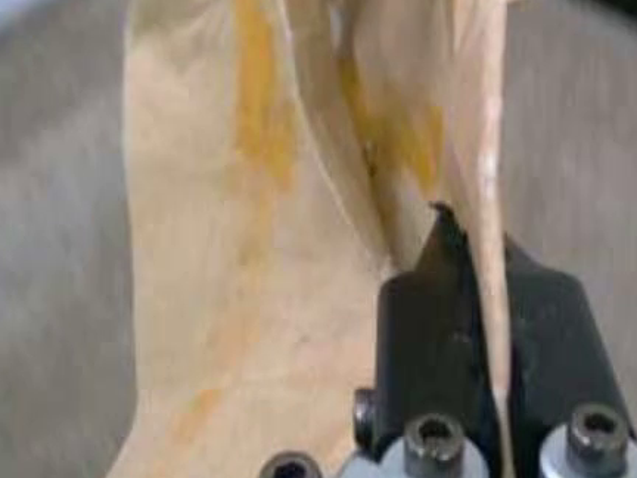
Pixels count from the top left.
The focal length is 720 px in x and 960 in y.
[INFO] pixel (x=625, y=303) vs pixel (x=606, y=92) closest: pixel (x=625, y=303)
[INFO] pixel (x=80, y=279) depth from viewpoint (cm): 54.9
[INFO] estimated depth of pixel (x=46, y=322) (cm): 53.4
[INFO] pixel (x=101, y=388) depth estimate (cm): 49.7
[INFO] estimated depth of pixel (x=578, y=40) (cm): 60.3
